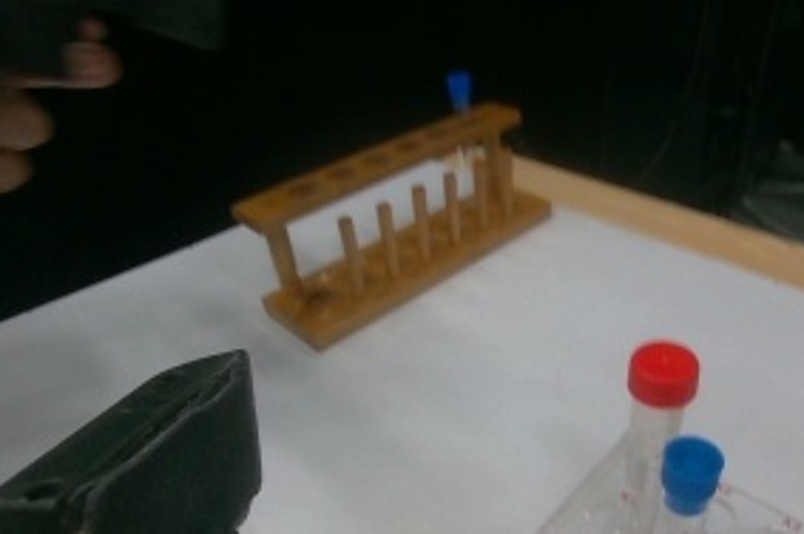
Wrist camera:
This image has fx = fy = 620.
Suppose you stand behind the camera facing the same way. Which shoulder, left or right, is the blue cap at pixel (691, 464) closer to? Right
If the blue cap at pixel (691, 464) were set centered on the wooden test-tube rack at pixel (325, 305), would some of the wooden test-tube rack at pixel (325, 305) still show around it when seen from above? Yes
